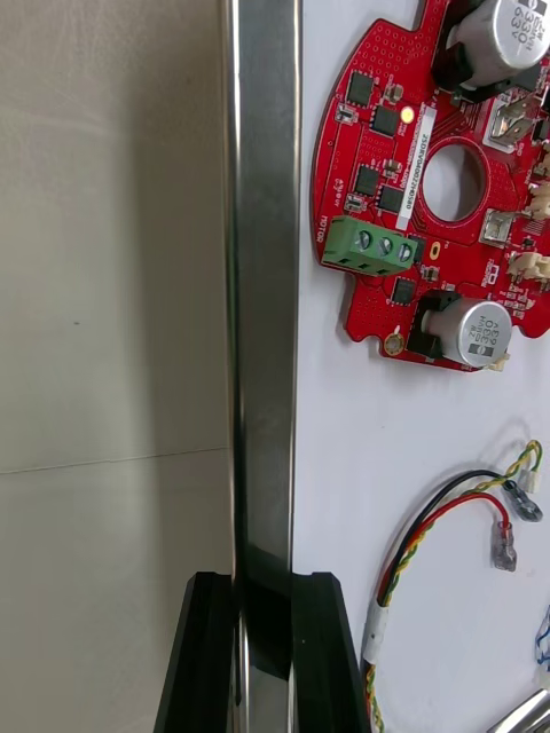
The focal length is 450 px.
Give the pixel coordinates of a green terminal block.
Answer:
(368, 247)

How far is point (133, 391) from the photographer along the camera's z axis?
0.136 meters

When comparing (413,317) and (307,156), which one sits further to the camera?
(413,317)

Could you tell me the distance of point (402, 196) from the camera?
0.145 meters

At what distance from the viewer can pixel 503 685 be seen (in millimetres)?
252

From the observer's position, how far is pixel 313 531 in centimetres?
17.8

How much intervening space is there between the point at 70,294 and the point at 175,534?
0.086m

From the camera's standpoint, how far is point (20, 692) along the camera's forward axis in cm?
15.3

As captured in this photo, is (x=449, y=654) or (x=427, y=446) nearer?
(x=427, y=446)

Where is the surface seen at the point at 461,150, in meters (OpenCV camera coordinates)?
(0.067, -0.074, 0.154)

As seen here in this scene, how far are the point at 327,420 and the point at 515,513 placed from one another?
0.118m

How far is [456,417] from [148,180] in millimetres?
146

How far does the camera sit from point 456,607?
0.220 meters

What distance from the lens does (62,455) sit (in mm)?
135

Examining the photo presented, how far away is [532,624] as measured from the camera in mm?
243

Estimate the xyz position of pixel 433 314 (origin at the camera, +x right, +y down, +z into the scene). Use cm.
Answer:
(5.8, -1.8, 15.5)

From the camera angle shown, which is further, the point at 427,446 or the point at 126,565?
the point at 427,446

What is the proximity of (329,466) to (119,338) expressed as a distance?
9.1cm
